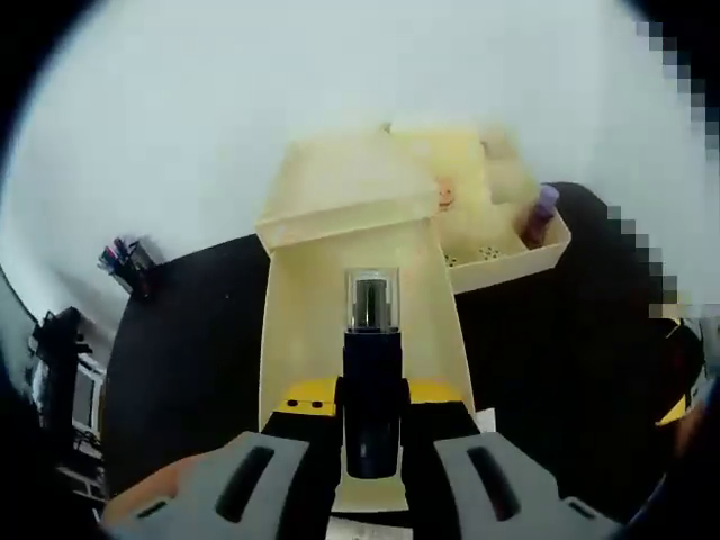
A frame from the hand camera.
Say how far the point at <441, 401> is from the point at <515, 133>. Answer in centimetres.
46.8
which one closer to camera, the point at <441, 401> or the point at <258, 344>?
point at <441, 401>
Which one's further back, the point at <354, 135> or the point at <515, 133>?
point at <515, 133>
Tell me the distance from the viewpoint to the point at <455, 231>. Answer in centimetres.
27.3
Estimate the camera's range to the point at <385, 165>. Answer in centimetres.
19.1
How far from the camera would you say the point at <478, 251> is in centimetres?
30.0
